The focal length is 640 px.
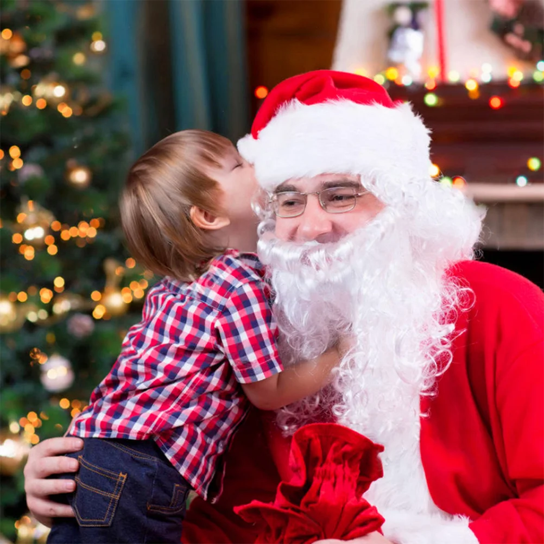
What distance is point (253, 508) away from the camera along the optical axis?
1059 mm

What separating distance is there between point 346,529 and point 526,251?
9.44 feet

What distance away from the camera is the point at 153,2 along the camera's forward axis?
3969 millimetres

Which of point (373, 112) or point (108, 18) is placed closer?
point (373, 112)

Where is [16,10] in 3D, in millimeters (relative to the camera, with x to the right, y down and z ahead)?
(-1099, -1122, 2754)

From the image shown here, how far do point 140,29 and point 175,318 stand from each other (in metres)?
2.98

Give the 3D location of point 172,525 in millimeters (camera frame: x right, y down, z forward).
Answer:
(-221, 564, 1426)

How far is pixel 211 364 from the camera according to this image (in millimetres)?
1393

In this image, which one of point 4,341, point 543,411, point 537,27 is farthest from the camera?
point 537,27

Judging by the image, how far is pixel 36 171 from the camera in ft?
9.13

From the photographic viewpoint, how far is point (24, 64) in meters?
2.84

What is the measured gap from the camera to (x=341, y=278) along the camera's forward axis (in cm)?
133

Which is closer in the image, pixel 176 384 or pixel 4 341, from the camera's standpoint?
pixel 176 384

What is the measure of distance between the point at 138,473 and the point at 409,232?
0.78 m

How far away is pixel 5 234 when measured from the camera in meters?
2.71

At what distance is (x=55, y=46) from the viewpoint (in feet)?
9.61

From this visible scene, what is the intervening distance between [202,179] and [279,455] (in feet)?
2.19

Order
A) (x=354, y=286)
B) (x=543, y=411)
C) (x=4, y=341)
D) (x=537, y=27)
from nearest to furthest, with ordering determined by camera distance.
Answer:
(x=543, y=411) → (x=354, y=286) → (x=4, y=341) → (x=537, y=27)

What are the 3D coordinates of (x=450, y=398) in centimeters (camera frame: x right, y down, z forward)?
(36, 26, 130)

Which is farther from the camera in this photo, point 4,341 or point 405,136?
point 4,341

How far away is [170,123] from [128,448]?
123 inches

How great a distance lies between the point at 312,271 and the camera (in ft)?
4.36

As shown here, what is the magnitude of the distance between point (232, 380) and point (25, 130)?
6.04 feet
